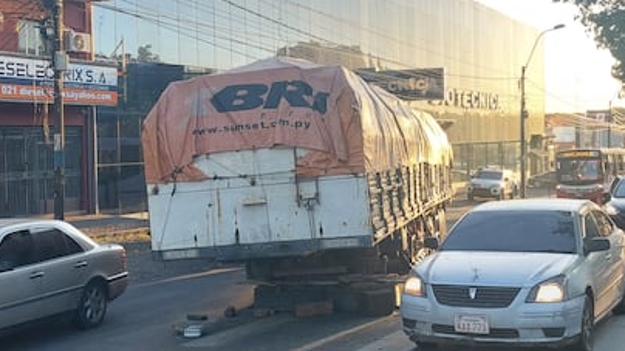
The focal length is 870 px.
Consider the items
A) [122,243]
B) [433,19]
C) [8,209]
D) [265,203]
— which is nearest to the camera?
[265,203]

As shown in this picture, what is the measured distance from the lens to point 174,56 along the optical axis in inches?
1319

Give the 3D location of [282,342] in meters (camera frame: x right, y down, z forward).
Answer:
(-0.33, 1.83, 9.54)

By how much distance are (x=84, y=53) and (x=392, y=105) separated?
17.0m

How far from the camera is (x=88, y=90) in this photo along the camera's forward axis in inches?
1047

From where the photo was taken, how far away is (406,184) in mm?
13328

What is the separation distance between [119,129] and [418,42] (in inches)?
1334

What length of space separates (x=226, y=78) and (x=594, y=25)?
17.9ft

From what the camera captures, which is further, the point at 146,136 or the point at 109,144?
the point at 109,144

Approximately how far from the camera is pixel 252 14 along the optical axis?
3987 centimetres

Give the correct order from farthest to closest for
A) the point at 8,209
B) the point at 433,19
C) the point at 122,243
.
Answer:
1. the point at 433,19
2. the point at 8,209
3. the point at 122,243

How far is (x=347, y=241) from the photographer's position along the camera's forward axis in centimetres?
1008

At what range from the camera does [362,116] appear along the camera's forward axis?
10.4 metres

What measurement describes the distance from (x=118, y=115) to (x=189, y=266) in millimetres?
13808

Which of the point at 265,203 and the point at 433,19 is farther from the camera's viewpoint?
the point at 433,19

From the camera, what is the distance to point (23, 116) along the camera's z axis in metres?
25.8

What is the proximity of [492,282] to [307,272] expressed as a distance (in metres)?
3.46

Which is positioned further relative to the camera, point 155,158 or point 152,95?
point 152,95

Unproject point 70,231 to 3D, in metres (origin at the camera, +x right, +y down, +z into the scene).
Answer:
(-2.96, 0.68, 10.58)

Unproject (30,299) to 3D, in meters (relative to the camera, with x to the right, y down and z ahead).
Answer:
(-3.07, 1.34, 9.39)

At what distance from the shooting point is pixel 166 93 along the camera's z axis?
35.2 feet

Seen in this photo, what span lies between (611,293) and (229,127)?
476 cm

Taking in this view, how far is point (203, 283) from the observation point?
1498 centimetres
